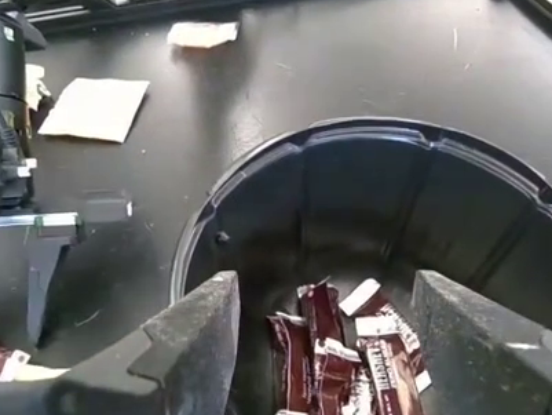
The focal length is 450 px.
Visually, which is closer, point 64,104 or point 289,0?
point 64,104

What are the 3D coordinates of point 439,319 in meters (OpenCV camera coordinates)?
(0.034, 0.023, 0.091)

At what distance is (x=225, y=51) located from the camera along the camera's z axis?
496 mm

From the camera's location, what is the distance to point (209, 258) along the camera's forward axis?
0.207m

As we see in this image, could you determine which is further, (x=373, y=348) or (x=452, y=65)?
(x=452, y=65)

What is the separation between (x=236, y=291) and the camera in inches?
3.94

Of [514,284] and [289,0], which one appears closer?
[514,284]

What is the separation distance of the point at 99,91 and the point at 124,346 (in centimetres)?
43.1

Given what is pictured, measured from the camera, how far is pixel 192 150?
0.403 m

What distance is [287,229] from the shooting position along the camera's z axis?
0.263 metres

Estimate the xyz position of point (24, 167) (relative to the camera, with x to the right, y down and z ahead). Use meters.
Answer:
(-0.137, -0.022, 0.246)

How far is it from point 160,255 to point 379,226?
164 millimetres

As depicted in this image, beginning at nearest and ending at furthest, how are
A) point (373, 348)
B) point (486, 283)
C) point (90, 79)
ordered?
point (486, 283), point (373, 348), point (90, 79)

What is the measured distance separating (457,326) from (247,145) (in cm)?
33.9

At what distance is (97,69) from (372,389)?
414 millimetres

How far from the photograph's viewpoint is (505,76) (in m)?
0.468

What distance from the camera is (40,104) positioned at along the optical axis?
1.450ft

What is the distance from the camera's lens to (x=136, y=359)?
0.212ft

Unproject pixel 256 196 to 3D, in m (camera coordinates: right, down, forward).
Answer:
(-0.010, -0.005, 0.226)

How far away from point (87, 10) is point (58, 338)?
383 mm

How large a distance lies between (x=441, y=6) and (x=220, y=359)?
584mm

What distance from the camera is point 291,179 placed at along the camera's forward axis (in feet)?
0.776

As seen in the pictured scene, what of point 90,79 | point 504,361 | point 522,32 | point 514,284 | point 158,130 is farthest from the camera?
point 522,32
